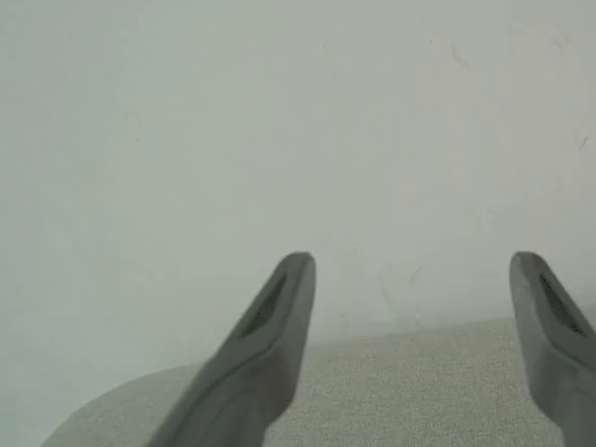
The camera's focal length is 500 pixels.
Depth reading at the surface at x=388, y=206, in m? 0.528 meters
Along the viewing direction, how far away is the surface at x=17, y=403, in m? 0.758 meters
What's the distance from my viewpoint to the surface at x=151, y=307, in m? 0.649 meters
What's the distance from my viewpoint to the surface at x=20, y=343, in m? 0.709 meters
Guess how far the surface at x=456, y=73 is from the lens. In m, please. 0.453 meters
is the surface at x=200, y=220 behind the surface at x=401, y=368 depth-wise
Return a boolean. True
